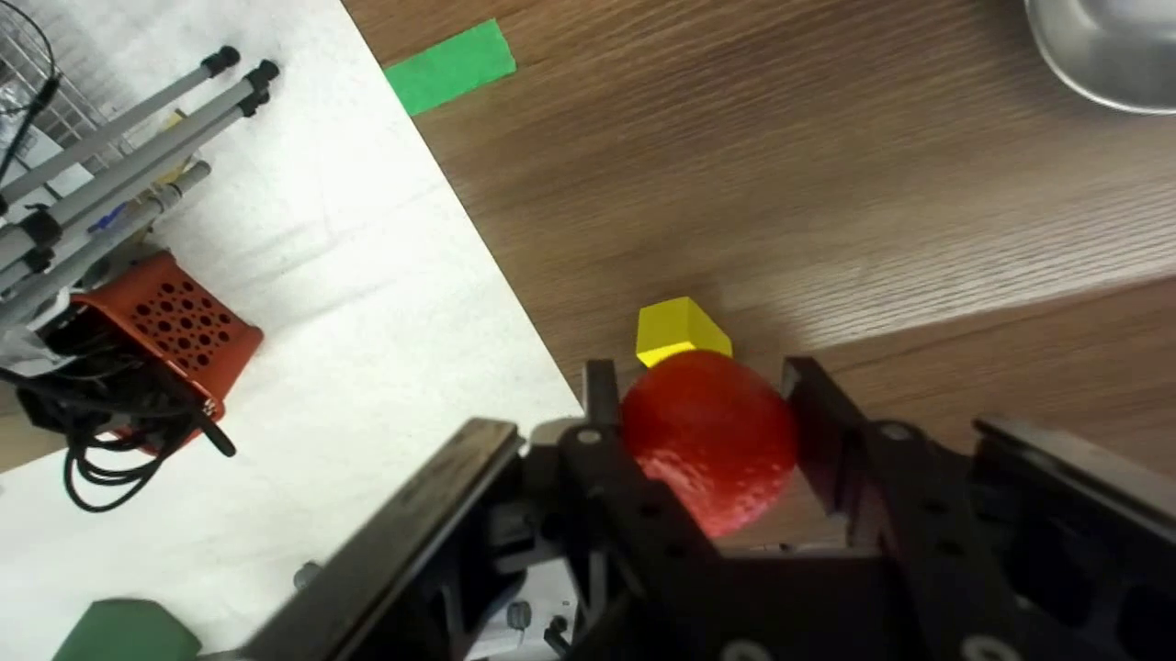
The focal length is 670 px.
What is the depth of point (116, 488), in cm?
156.6
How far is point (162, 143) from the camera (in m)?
0.816
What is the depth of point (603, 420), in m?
0.134
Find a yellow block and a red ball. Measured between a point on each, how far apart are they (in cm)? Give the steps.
Yellow block: at (675, 327), depth ≈ 34.8 cm
Red ball: at (708, 423), depth ≈ 15.1 cm
Gap across the image ≈ 2.9 cm
Depth gap = 34.8 - 15.1 = 19.7 cm
Straight-line distance = √(gap across the image² + depth gap²) = √(2.9² + 19.7²) = 19.9 cm
